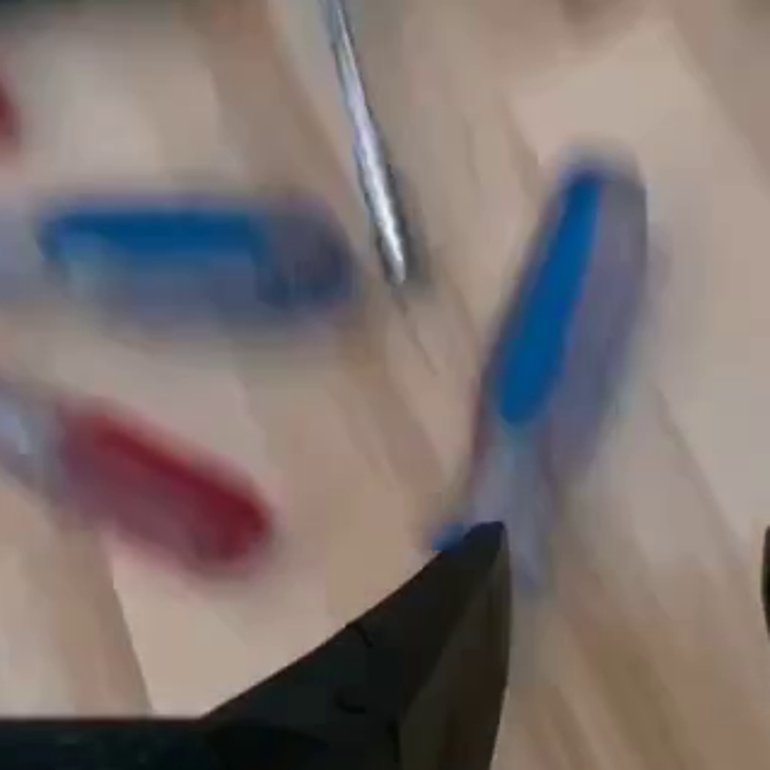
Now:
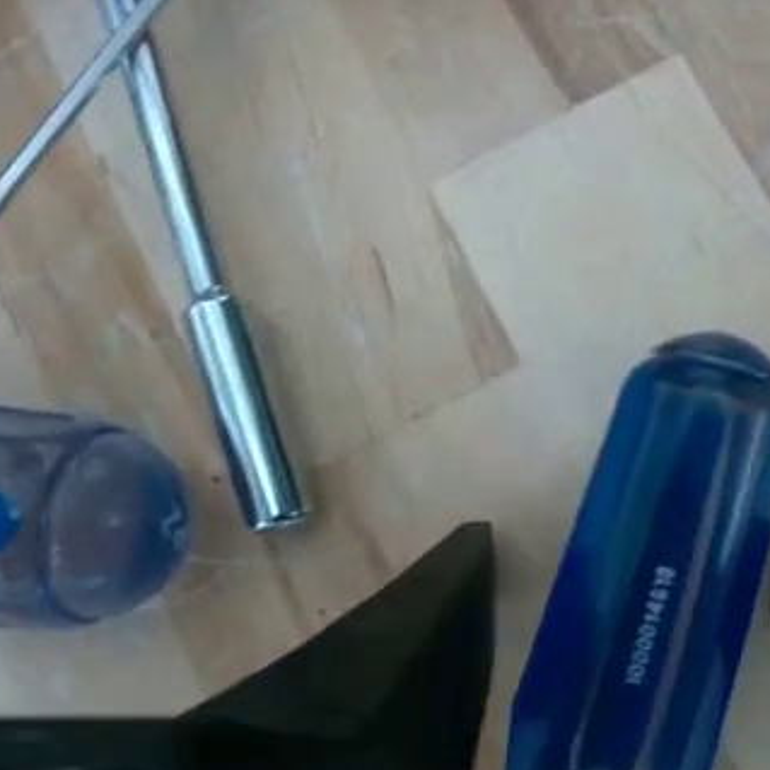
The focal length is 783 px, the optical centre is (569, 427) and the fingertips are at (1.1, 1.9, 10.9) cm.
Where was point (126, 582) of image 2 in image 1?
[314, 291]
